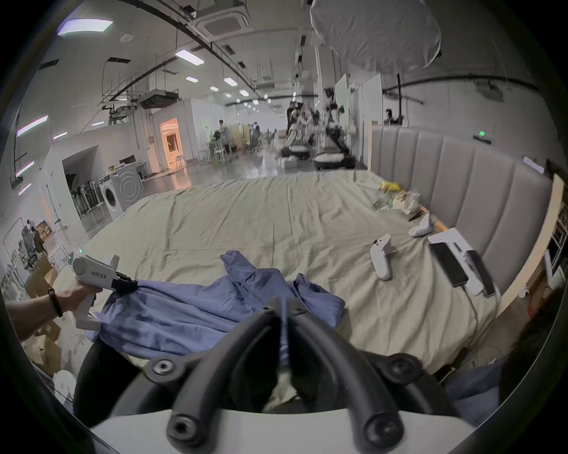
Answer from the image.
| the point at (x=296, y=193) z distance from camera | 0.79m. |
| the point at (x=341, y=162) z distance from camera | 2.48m. |
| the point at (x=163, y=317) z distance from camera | 0.24m. |
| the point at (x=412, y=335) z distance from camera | 0.20m. |
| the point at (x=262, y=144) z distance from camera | 6.19m. |
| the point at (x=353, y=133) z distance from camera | 3.12m. |
